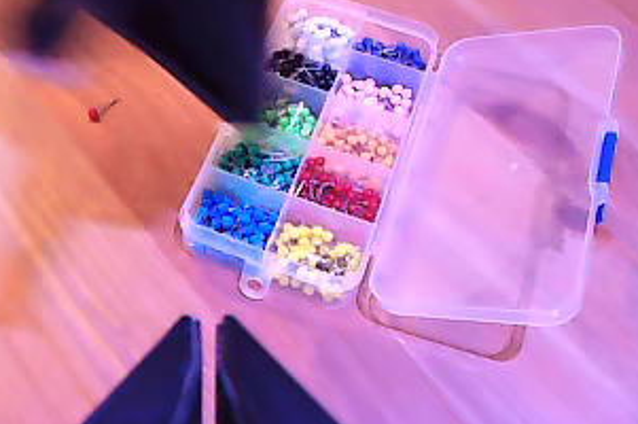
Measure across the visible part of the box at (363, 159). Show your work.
Physical size: about 13.2 cm
Edges: (215, 141), (606, 189)
Size in the image = sqrt((606 - 215)^2 + (189 - 141)^2) = 394 px
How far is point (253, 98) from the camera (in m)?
0.27
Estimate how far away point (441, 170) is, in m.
0.36
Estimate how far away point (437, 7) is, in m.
0.41
